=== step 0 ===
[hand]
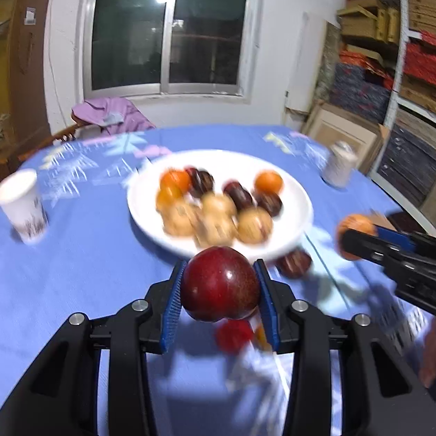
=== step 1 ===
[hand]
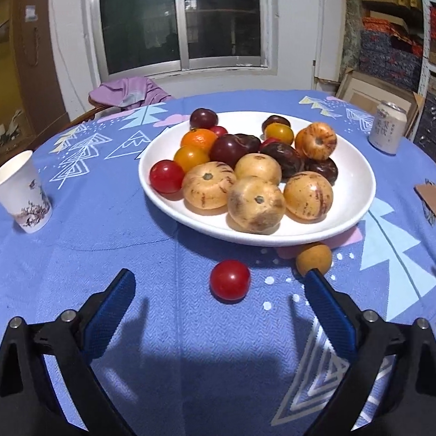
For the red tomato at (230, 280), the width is 27 millimetres.
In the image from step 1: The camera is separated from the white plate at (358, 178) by 197 millimetres.
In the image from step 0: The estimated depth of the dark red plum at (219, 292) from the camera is 91 millimetres.
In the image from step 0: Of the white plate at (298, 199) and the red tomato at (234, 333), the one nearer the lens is the red tomato.
